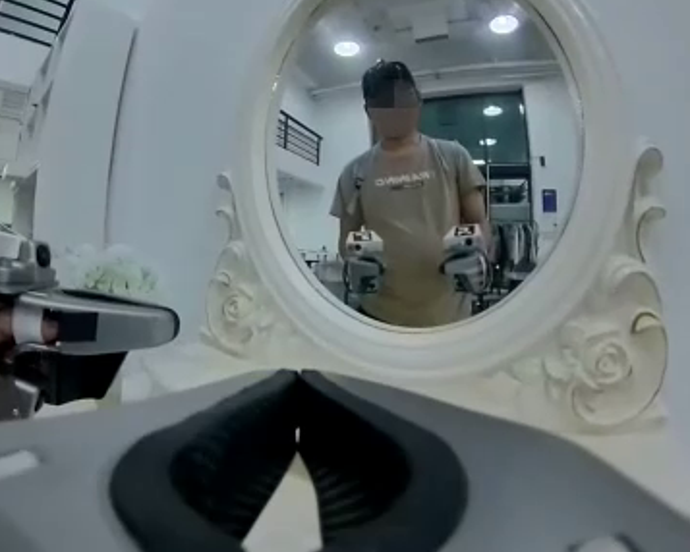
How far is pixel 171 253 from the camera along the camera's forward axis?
24.93 inches

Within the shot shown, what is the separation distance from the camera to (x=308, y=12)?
37.7 cm

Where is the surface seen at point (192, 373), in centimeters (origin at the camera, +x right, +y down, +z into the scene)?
(-23.4, 16.1, 42.0)

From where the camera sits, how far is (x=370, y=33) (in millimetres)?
378

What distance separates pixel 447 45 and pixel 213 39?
564mm

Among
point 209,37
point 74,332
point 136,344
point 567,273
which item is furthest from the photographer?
point 209,37

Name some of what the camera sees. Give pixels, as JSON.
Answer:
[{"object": "ornate oval mirror", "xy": [424, 147]}]

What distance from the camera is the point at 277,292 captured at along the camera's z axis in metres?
0.44

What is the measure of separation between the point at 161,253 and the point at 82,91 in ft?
2.23

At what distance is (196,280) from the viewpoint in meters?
0.59

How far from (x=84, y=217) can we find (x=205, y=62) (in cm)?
66.1

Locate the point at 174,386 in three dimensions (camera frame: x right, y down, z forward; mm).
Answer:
(-236, 168, 373)

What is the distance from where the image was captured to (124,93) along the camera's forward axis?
73.1 cm

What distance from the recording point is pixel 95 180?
0.74 meters

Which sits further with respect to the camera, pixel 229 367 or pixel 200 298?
pixel 200 298

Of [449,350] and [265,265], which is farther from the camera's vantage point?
[265,265]

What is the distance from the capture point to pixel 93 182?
73.0cm

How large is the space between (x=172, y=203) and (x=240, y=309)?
14.46 inches
